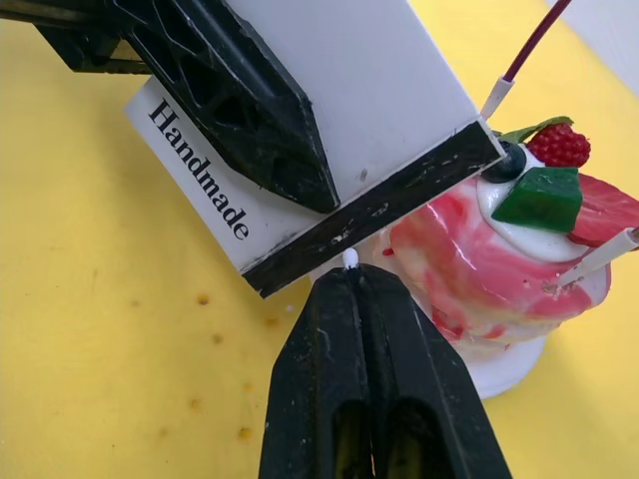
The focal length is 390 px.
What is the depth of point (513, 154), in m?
0.128
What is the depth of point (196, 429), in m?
0.139
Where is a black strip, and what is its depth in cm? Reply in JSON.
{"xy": [469, 150], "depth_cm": 9.2}
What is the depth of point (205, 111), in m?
0.096
